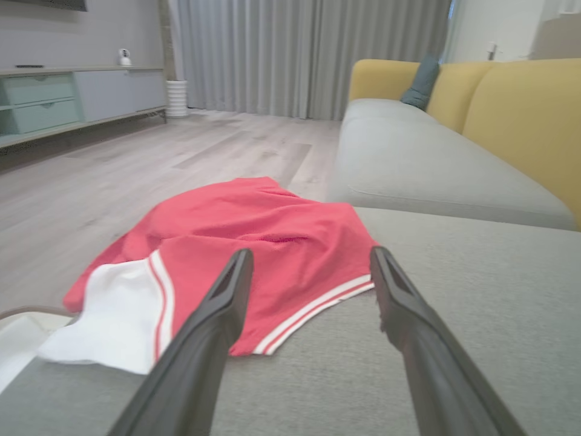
Operator: the depth at point (361, 399) (feet)? Number only.
Robot: 0.7
Operator: the depth at point (487, 126) (feet)? Number only.
Robot: 4.0
Operator: the depth at point (454, 224) (feet)? Number only.
Robot: 1.4
Operator: the depth at point (135, 89) (feet)? Number only.
Robot: 8.2
Operator: the depth at point (468, 63) (feet)? Number only.
Robot: 5.6
Operator: the depth at point (296, 243) (feet)? Number only.
Robot: 1.0
Operator: How far is point (130, 52) from where the picture was taken (feet)? Number only.
Robot: 9.5
